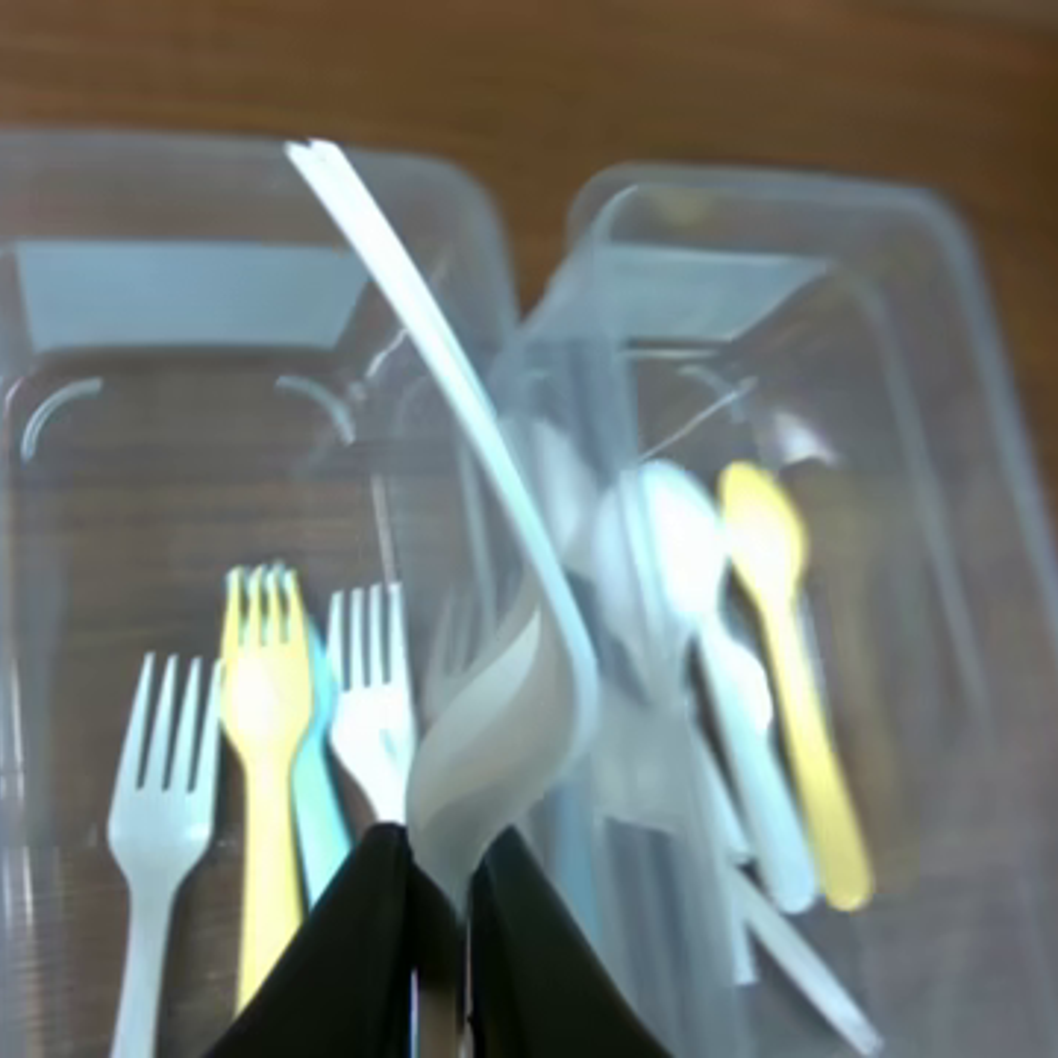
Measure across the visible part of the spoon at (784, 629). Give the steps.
Actual span ~ 15.8 cm
Edges: (752, 465), (839, 909)
Span in pixels = sqrt((839 - 752)**2 + (909 - 465)**2) = 452 px
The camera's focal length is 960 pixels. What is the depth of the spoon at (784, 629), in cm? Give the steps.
Distance = focal length * actual span / span in pixels = 960 * 15.8 / 452 = 33.6 cm
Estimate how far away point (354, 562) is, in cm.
30.3
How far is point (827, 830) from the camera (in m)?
0.33
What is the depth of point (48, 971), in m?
0.25
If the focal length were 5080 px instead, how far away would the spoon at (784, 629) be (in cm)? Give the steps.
Distance = focal length * actual span / span in pixels = 5080 * 15.8 / 452 = 177.6 cm
